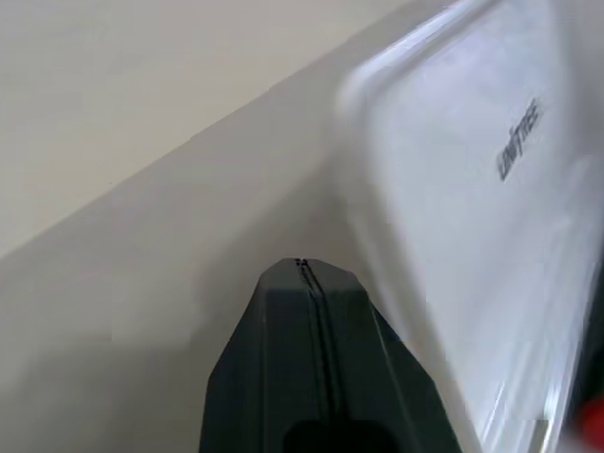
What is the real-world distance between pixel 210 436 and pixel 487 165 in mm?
103

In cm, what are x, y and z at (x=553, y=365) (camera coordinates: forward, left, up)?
(12.2, -6.2, -3.4)

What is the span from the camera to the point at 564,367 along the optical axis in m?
0.122

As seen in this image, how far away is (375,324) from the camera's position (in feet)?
0.231

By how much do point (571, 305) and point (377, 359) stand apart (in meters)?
0.094

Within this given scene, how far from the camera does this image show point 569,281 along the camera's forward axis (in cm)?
13.9

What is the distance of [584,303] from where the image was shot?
0.451ft

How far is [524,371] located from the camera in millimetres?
118

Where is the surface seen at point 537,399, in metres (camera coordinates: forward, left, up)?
(0.116, -0.056, -0.041)

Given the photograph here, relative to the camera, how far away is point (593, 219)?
0.158m

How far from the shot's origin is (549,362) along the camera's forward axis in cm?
12.2

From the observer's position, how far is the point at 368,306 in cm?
7.4

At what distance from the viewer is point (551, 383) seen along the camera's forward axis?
119 millimetres

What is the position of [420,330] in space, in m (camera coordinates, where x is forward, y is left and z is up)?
(0.103, -0.025, -0.022)
